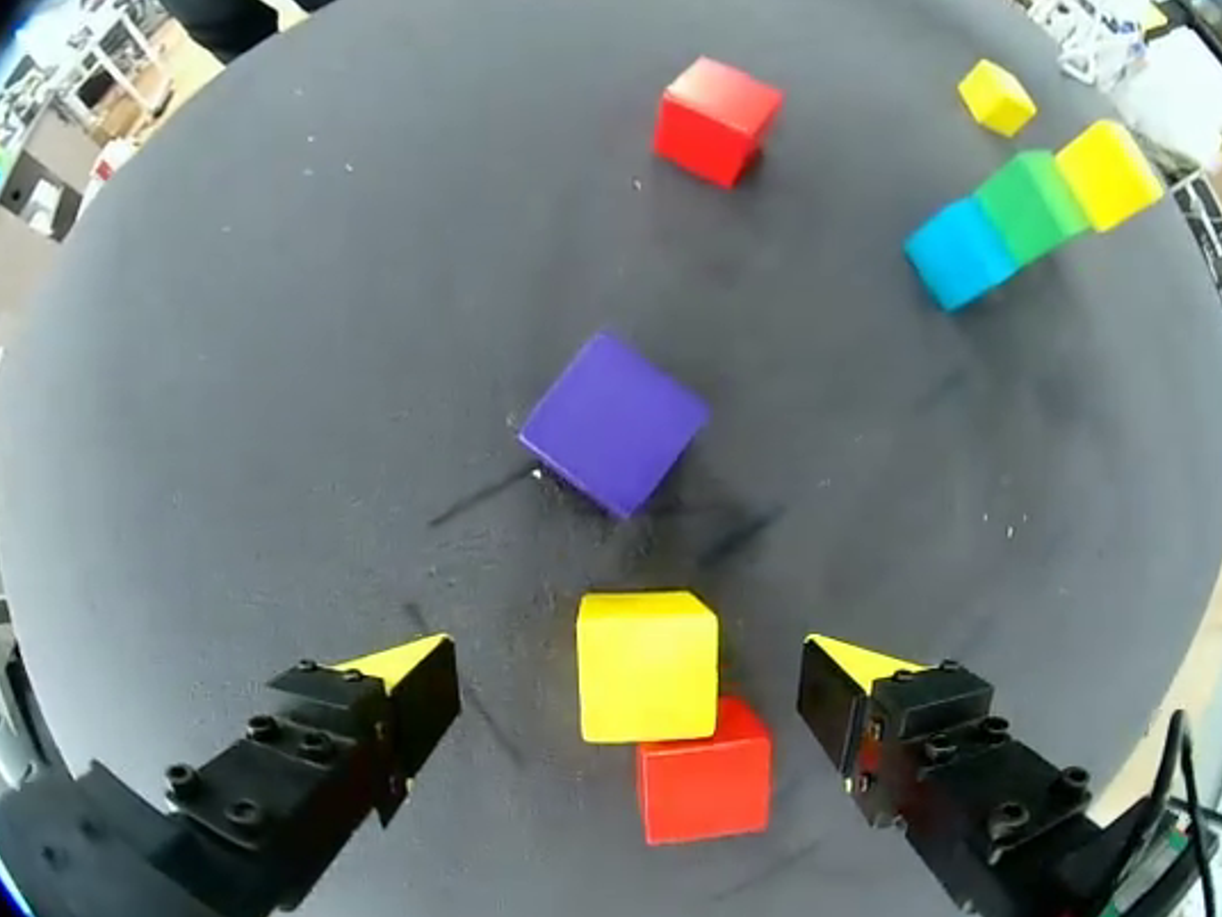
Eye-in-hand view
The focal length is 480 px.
Operator: Now find how far the red cube seen at <703, 774> is from the yellow cube seen at <646, 664>.
A: 0.7 in
B: 1.2 in
C: 0.4 in
D: 0.2 in
Robot: B
Operator: How wide is the purple cube seen at <614, 420>, so I know how far to open the claw?
A: 1.7 in
B: 1.2 in
Robot: B
Operator: What depth would a depth sensor at the camera report for the purple cube seen at <614, 420>?
A: 6.7 in
B: 11.4 in
C: 3.9 in
D: 2.3 in
Robot: C
